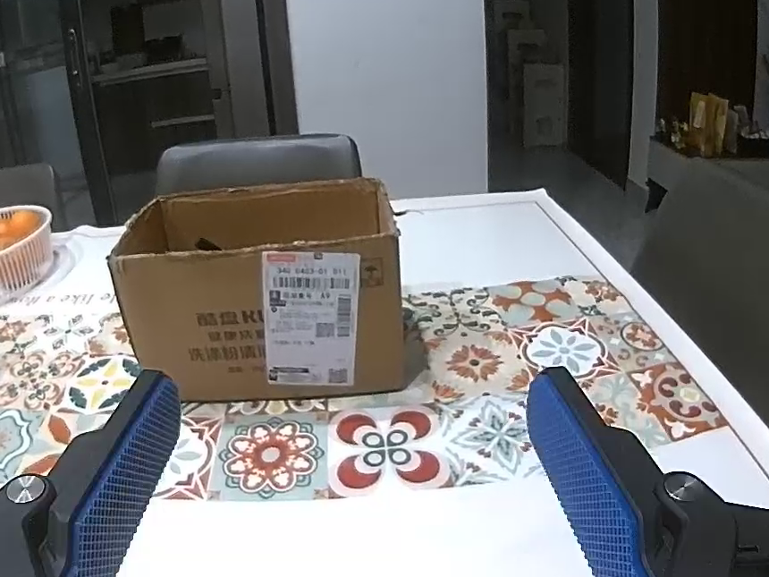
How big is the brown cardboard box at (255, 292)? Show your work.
Real size ≈ 22.7 cm
Edge pixels: (119, 301), (400, 283)
Size in pixels = √((400 − 119)² + (301 − 283)²) = 282 px
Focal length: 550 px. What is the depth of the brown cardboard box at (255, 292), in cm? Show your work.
Distance from the camera = focal length × real size ÷ size in pixels = 550 × 22.7 ÷ 282 = 44.3 cm
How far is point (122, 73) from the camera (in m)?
3.42
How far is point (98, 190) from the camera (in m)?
1.83
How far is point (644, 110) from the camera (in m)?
2.53
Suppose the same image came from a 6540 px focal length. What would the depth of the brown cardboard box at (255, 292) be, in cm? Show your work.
Distance from the camera = focal length × real size ÷ size in pixels = 6540 × 22.7 ÷ 282 = 526.4 cm
